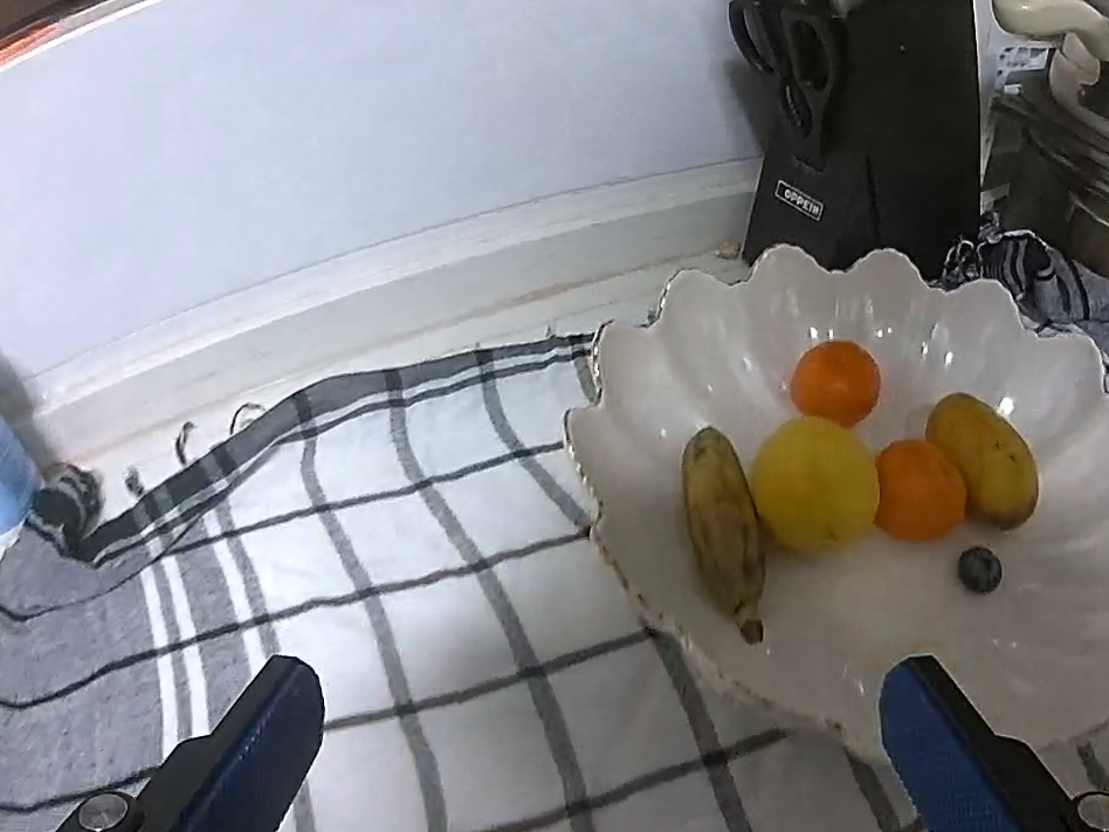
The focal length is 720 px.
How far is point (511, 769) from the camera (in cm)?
25.7
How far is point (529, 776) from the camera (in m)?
0.255
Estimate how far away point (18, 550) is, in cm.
30.7
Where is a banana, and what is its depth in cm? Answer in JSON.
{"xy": [723, 520], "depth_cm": 29.4}
